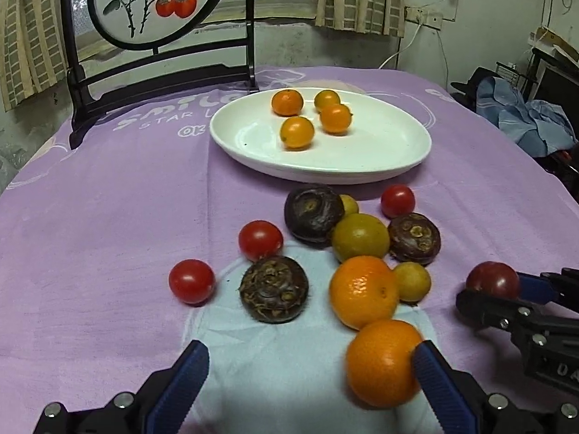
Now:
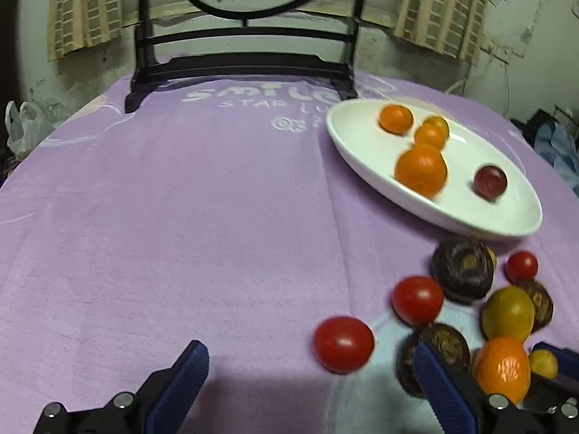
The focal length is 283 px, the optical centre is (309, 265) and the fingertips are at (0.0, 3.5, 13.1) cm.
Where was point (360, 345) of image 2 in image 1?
[201, 279]
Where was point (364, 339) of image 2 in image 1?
[204, 275]
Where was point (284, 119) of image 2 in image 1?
[189, 127]
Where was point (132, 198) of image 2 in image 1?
[72, 212]
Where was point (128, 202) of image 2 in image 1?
[70, 215]
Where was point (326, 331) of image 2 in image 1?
[175, 273]
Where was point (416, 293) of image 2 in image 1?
[253, 235]
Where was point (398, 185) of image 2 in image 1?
[261, 156]
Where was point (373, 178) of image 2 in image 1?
[241, 157]
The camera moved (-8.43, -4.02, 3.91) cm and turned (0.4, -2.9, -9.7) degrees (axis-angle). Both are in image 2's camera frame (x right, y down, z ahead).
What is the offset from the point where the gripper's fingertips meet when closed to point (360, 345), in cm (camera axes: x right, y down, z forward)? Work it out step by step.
In image 1: (201, 279)
Lens distortion: too large to triangulate
Depth by eye ≈ 12.8 cm
Right of the camera ≈ 2.4 cm
Down from the camera ≈ 3.8 cm
From the fingertips = (right, down, depth) - fingertips = (2.4, 3.8, 12.8) - (0.0, 3.5, 13.1) = (2.4, 0.3, -0.3) cm
Would the fingertips close on that exact spot? maybe
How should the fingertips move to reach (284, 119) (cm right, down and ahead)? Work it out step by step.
In image 1: (189, 127)
Lens distortion: too large to triangulate
Depth by eye ≈ 29.9 cm
Right of the camera ≈ -2.9 cm
Down from the camera ≈ -17.1 cm
From the fingertips = (right, down, depth) - fingertips = (-2.9, -17.1, 29.9) - (0.0, 3.5, 13.1) = (-2.9, -20.6, 16.8) cm
Would the fingertips close on that exact spot? no
